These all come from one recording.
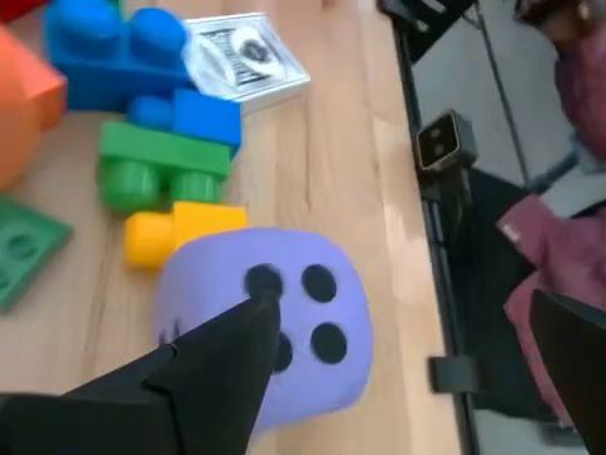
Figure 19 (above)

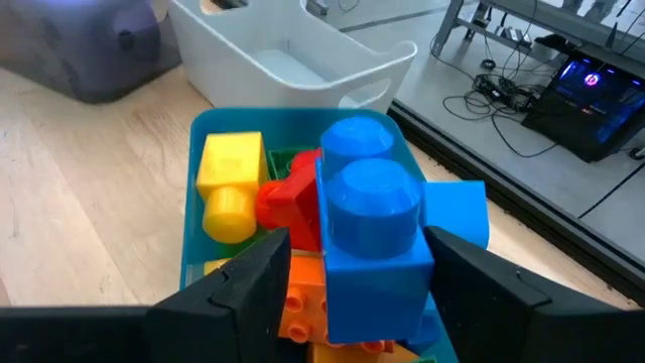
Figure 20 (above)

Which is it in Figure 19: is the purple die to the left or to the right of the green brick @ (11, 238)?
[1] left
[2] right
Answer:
[2]
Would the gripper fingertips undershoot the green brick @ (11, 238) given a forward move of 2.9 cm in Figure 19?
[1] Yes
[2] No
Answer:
[1]
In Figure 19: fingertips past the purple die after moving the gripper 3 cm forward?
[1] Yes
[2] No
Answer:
[2]
